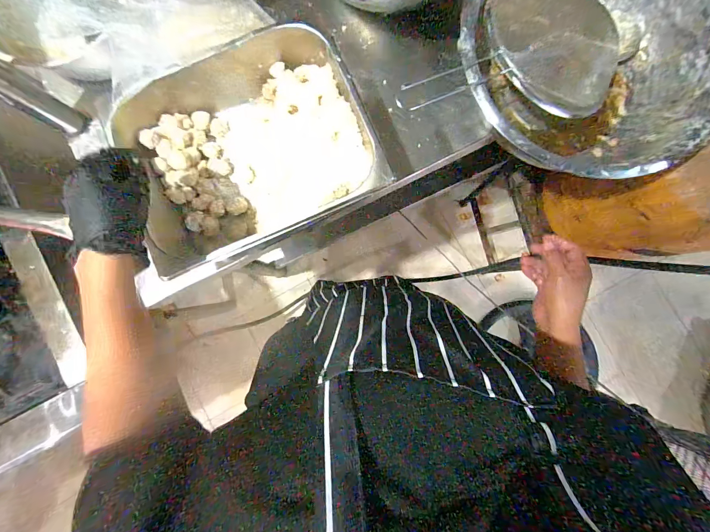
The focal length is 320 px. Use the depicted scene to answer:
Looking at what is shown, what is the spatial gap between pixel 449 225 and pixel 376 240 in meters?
0.288

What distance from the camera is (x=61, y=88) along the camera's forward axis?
1.772ft

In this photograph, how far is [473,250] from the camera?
1.234m

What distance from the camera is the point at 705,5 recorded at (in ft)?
1.378

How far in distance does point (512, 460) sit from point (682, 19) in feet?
2.043

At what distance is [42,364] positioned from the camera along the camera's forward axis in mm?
573

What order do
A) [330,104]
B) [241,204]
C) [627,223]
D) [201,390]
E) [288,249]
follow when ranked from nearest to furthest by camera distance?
[330,104] < [241,204] < [627,223] < [288,249] < [201,390]

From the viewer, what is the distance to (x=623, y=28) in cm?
49.8

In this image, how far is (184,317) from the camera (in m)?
1.269

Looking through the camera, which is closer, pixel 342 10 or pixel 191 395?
pixel 342 10

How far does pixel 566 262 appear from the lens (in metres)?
0.456

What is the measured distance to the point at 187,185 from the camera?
19.33 inches

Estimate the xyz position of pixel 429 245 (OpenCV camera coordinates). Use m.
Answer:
(0.292, -0.082, 1.273)

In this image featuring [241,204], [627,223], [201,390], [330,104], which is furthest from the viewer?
[201,390]

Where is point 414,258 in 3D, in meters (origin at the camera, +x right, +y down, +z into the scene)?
(0.235, -0.032, 1.287)

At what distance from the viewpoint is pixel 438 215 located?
1.264 meters

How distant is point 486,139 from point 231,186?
407mm

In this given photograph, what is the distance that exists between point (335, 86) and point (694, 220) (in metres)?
0.576

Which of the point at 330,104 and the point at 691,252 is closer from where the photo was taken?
the point at 330,104

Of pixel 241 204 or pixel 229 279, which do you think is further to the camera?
pixel 229 279

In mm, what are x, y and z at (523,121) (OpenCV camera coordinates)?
(263, -225, 505)

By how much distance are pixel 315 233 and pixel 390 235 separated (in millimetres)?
295

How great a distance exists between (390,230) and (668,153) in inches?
36.01
